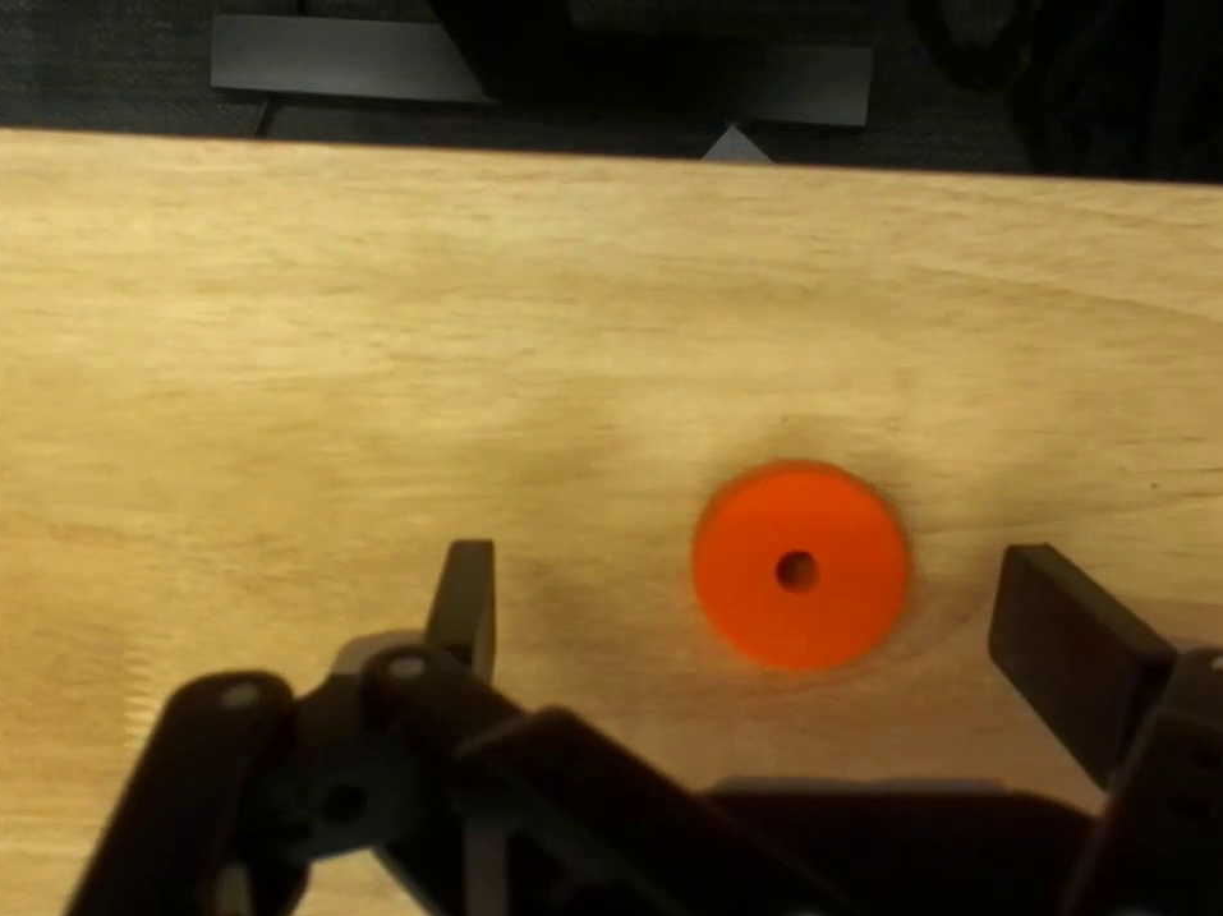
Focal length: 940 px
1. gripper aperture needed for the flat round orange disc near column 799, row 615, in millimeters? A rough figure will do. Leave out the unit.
38
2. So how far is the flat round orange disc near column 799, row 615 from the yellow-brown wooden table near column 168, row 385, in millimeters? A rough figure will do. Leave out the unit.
125
